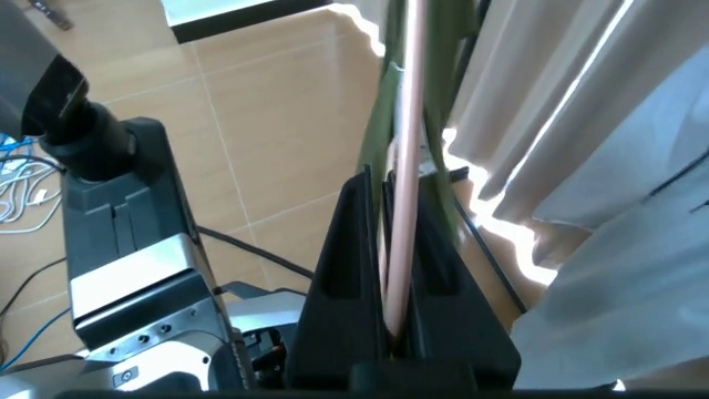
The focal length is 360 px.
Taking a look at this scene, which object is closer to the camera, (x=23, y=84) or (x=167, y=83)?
(x=23, y=84)

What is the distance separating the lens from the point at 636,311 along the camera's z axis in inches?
16.01

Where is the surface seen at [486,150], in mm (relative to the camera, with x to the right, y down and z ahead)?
(421, -158, 1118)

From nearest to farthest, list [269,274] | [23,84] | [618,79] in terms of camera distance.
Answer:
[23,84], [618,79], [269,274]

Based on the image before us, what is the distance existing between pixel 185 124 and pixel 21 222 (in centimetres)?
61.7

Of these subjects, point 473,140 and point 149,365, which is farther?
point 473,140

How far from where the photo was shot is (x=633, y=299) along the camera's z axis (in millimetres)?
420

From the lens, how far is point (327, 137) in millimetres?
1349

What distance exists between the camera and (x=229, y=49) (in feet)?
5.218

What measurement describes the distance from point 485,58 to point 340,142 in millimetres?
572

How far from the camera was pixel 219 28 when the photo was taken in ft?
5.336

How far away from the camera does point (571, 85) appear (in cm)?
74.0

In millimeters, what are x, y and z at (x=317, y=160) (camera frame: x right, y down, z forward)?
(-123, -146, 1299)

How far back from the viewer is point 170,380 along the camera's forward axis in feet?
1.201

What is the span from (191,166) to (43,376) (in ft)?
3.379

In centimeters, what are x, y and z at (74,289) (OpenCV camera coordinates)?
(-31.0, 10.0, 39.9)

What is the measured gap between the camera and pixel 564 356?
52.2 cm

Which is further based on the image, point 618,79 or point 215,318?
point 618,79

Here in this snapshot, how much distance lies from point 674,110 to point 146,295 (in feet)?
1.955

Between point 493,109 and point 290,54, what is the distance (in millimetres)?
964

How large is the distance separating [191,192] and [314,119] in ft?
1.714

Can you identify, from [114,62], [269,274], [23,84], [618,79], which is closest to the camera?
[23,84]

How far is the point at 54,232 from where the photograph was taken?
3.804 feet
